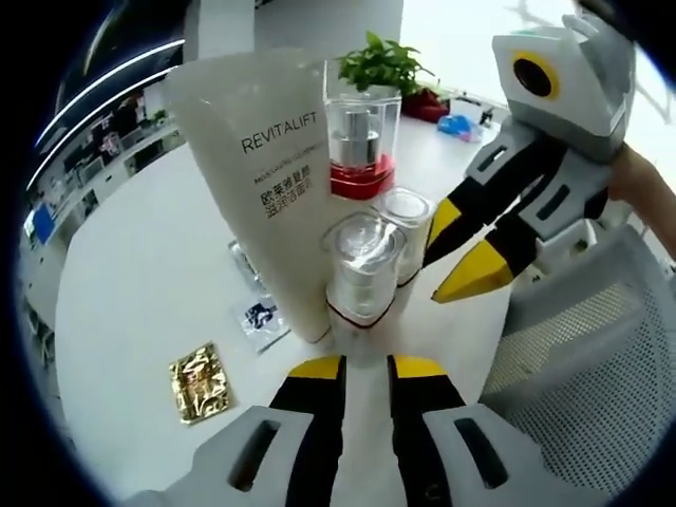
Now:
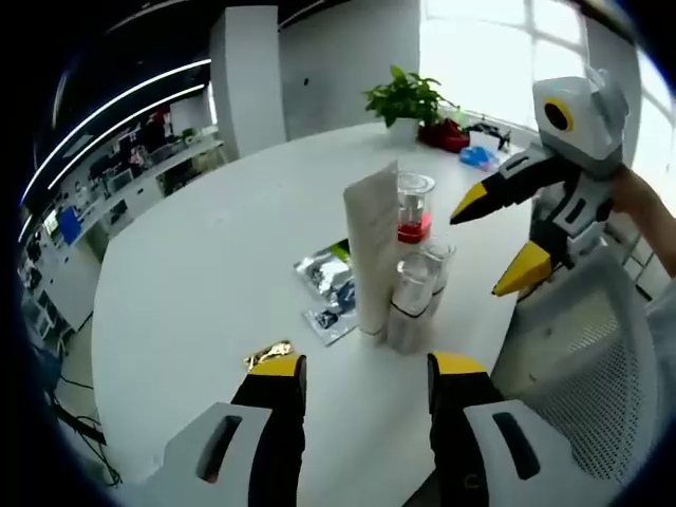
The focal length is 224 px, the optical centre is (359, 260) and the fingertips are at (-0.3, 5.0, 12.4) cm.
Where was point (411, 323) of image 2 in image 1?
[362, 331]
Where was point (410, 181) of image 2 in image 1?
[351, 94]
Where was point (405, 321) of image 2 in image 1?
[352, 328]
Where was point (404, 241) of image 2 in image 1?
[345, 195]
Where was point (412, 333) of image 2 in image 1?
[367, 339]
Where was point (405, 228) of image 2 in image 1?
[346, 173]
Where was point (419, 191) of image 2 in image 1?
[370, 109]
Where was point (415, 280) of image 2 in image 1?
[361, 270]
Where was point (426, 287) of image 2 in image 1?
[379, 280]
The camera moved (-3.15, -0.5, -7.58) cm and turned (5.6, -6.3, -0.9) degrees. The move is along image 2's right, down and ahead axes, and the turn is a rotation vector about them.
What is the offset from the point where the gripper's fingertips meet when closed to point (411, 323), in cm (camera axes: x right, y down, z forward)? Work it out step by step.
In image 1: (362, 331)
Lens distortion: small
Without the rotation = (362, 331) rotated by (-5.6, 6.3, 0.9) degrees = (386, 357)
Shift in y = 357 − 323 = 34 px
Pixels from centre = 357 − 260 = 97 px
Depth = (focal length × move down − pixels from centre × move ahead) / shift = (224 × (-0.5) − 97 × (-7.58)) / 34 = (-112 − (-735.26)) / 34 = 623.26 / 34 = 18.3 cm
Right of the camera ≈ 4.5 cm
Down from the camera ≈ 5.4 cm
Offset = (right, down, depth) − fingertips = (4.5, 5.4, 18.3) − (-0.3, 5.0, 12.4) = (4.8, 0.4, 5.9) cm
Would the fingertips close on that exact spot? no
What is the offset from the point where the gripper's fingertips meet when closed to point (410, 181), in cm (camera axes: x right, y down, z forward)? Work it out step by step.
In image 1: (351, 94)
Lens distortion: too large to triangulate
Estimated depth ≈ 17.2 cm
Right of the camera ≈ 4.2 cm
Down from the camera ≈ -6.5 cm
Offset = (right, down, depth) − fingertips = (4.2, -6.5, 17.2) − (-0.3, 5.0, 12.4) = (4.5, -11.5, 4.8) cm
Would the fingertips close on that exact spot? no
